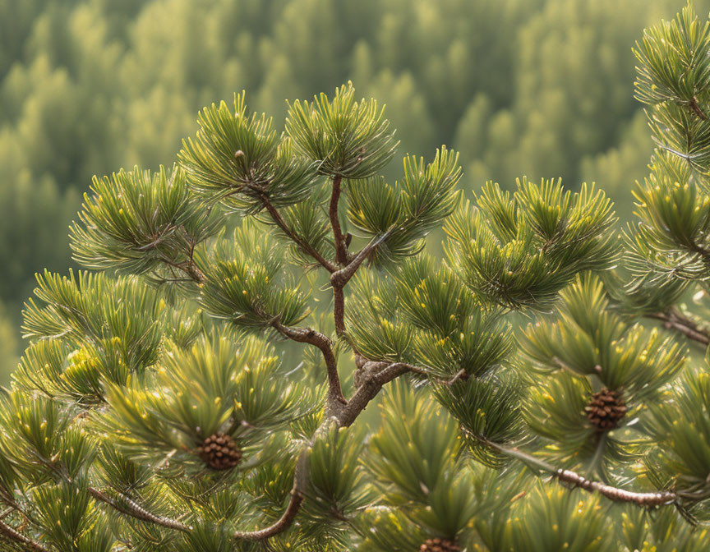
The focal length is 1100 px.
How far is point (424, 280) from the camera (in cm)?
142.0
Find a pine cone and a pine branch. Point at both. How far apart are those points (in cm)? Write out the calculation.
Pine cone: at (219, 452), depth ≈ 111.0 cm
Pine branch: at (583, 480), depth ≈ 114.4 cm
Offset in the image plane ≈ 37.6 cm
Depth offset = 114.4 − 111.0 = 3.4 cm
Distance = √(offset in the image plane² + depth offset²) = √(37.6² + 3.4²) = 37.8 cm
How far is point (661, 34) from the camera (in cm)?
145.6
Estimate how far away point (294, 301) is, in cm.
154.5
